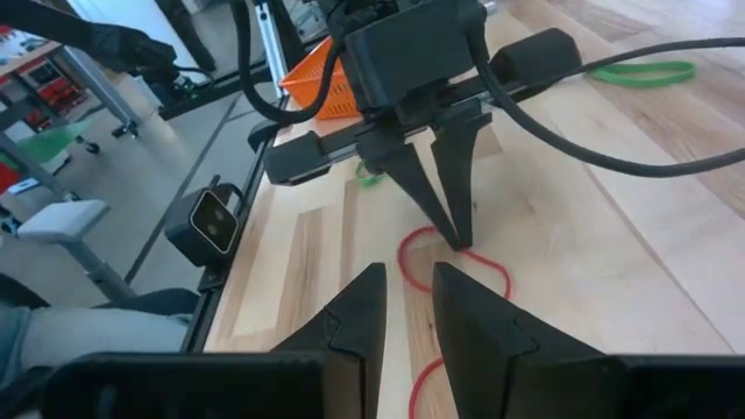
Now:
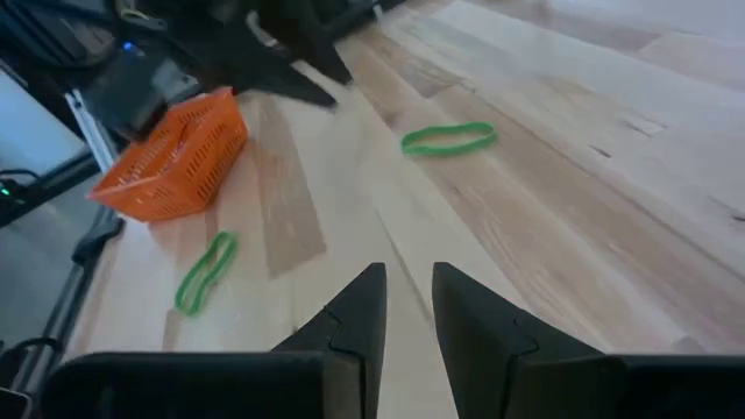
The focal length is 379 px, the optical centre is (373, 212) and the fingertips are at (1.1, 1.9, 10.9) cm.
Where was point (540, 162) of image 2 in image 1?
out of view
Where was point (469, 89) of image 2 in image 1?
[662, 35]
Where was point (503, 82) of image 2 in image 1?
[706, 29]
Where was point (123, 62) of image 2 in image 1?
out of view
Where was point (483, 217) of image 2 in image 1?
[678, 140]
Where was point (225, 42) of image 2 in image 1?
out of view
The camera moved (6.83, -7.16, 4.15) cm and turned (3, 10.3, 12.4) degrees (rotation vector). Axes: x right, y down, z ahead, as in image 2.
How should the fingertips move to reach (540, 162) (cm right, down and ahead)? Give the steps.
Match in image 1: out of view, so can't triangulate
Depth by eye ≈ 24.1 cm
Right of the camera = (x − centre x) × depth ÷ focal length = (540 − 373) × 24.1 ÷ 379 = 10.6 cm
Down from the camera = (y − centre y) × depth ÷ focal length = (162 − 212) × 24.1 ÷ 379 = -3.2 cm
Offset = (right, down, depth) − fingertips = (10.6, -3.2, 24.1) − (1.1, 1.9, 10.9) = (9.5, -5.1, 13.2) cm
If I closed now, would that point be between the fingertips? no
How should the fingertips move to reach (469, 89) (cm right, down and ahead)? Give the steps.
Match in image 1: (662, 35)
Lens distortion: small
Without the rotation = (662, 35) rotated by (-3, -10.3, -12.4) degrees = (526, 31)
Disparity in y = 31 − 89 = -58 px
Pixels from centre = 31 − 212 = -181 px
Depth = (focal length × move down − pixels from centre × move ahead) ÷ disparity = (379 × (-7.16) − (-181) × 4.15) ÷ (-58) = (-2713.64 − (-751.15)) ÷ (-58) = -1962.49 ÷ (-58) = 33.8 cm
Right of the camera = (x − centre x) × depth ÷ focal length = (469 − 373) × 33.8 ÷ 379 = 8.6 cm
Down from the camera = (y − centre y) × depth ÷ focal length = (89 − 212) × 33.8 ÷ 379 = -11.0 cm
Offset = (right, down, depth) − fingertips = (8.6, -11.0, 33.8) − (1.1, 1.9, 10.9) = (7.5, -12.9, 22.9) cm
If I closed now, would that point be between the fingertips? no
